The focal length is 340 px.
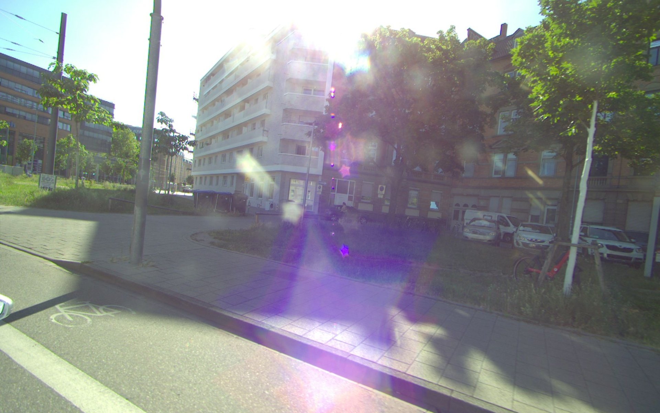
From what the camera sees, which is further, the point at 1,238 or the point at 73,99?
the point at 73,99

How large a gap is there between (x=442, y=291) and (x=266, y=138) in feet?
104

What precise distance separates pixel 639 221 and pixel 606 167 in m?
7.19

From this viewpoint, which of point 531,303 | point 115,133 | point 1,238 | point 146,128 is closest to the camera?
point 531,303

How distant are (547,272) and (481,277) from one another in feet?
7.21

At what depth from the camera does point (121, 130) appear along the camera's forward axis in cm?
1652

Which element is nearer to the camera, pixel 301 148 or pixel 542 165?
pixel 542 165

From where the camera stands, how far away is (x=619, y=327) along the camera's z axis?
5016 mm

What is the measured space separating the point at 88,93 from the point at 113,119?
1.81 meters

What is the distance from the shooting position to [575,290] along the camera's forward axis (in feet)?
19.8

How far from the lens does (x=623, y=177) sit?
2316cm

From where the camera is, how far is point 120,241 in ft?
26.9

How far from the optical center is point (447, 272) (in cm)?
833

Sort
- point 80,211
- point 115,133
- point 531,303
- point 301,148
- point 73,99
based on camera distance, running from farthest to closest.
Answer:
point 301,148 > point 115,133 > point 73,99 > point 80,211 > point 531,303

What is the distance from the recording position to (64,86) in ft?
48.5

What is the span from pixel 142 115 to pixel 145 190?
4.05 ft

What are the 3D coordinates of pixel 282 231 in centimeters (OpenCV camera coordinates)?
(-197, 60, 1360)

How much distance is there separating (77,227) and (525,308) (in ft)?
36.5

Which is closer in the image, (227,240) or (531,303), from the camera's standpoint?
(531,303)

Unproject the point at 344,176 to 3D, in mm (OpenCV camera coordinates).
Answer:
(1256, -3634, 32661)

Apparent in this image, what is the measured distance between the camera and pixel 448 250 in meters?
13.3

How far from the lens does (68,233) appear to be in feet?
28.6

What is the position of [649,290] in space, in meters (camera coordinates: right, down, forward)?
(8.37, 1.89, 8.92)
